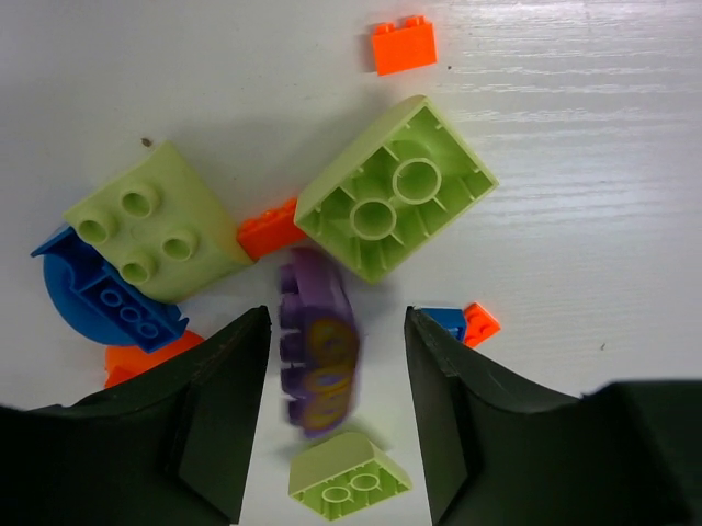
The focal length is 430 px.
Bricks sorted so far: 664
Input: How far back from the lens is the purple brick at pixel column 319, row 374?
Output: 12.8 cm
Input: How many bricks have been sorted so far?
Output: So far, 664 bricks have been sorted.
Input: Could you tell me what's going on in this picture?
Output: A gripper's two black fingers are positioned around a blurry purple toy brick, with lime, orange and blue building bricks scattered on a pale surface.
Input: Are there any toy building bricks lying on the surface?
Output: Yes, there are several.
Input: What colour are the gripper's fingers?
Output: Black.
